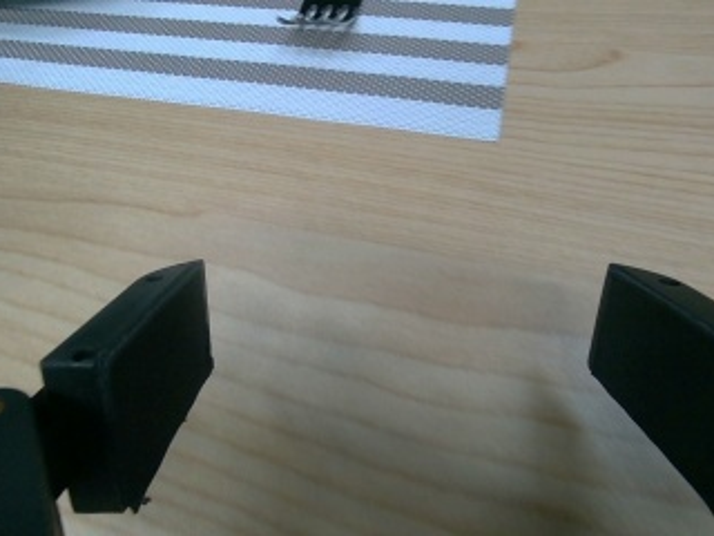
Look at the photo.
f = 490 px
Prompt: Which would the camera see as farther away: pixel (39, 349) or the mat at pixel (217, 59)?
Response: The mat at pixel (217, 59) lies farther out.

Prompt: Tell me if pixel (483, 32) is farther away than pixel (344, 295). Write 1 for yes and 0 for no.
Response: 1

Prompt: please estimate depth for pixel (130, 450)
Response: 6.7 centimetres or so.

Prompt: Which one is closer up, pixel (674, 275) or pixel (387, 159)?
Response: Closer: pixel (674, 275)

Prompt: How far back from the lens is pixel (228, 420)?
Response: Roughly 11.5 centimetres.

